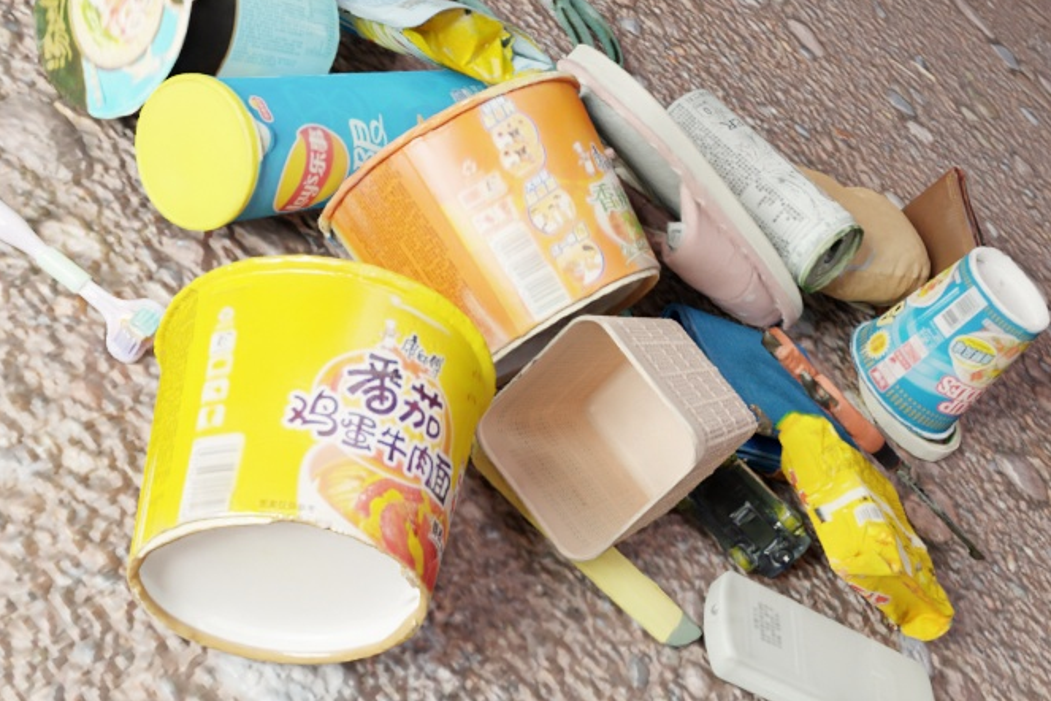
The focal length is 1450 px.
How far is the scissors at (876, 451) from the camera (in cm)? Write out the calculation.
Edges: (766, 329), (981, 559)
Real size across the view ≈ 18.8 cm
Size in pixels = √((981 − 766)² + (559 − 329)²) = 315 px
Distance = focal length × real size / size in pixels = 1450 × 18.8 / 315 = 86.5 cm
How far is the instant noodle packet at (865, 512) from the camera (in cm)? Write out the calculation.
Edges: (801, 413), (924, 641)
Real size across the view ≈ 14.6 cm
Size in pixels = √((924 − 801)² + (641 − 413)²) = 259 px
Distance = focal length × real size / size in pixels = 1450 × 14.6 / 259 = 81.7 cm
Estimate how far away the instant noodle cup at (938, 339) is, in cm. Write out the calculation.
Edges: (1006, 254), (879, 425)
Real size across the view ≈ 14.5 cm
Size in pixels = √((1006 − 879)² + (425 − 254)²) = 213 px
Distance = focal length × real size / size in pixels = 1450 × 14.5 / 213 = 98.7 cm
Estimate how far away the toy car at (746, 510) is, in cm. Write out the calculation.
Edges: (706, 478), (794, 564)
Real size across the view ≈ 6.7 cm
Size in pixels = √((794 − 706)² + (564 − 478)²) = 123 px
Distance = focal length × real size / size in pixels = 1450 × 6.7 / 123 = 79.0 cm
